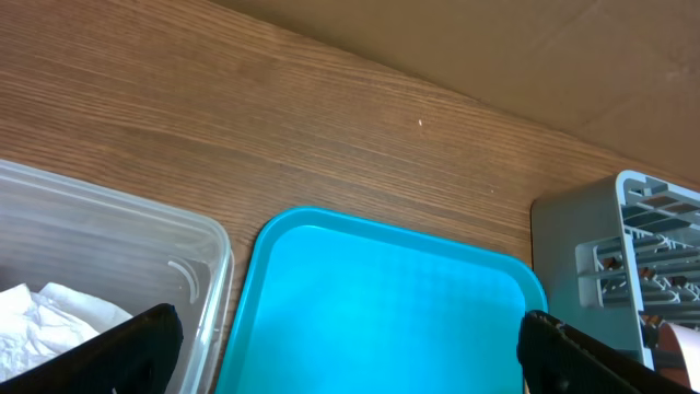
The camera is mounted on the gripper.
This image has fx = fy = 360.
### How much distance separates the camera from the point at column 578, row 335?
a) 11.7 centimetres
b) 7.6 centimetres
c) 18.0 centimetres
b

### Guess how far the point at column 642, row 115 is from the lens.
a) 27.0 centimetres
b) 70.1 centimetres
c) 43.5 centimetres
c

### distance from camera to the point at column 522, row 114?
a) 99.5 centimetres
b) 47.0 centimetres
b

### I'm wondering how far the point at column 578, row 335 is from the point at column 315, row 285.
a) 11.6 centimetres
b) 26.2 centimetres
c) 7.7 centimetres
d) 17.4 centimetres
b

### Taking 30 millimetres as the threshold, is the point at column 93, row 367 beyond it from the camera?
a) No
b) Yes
b

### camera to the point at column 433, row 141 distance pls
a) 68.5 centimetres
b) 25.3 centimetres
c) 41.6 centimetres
c

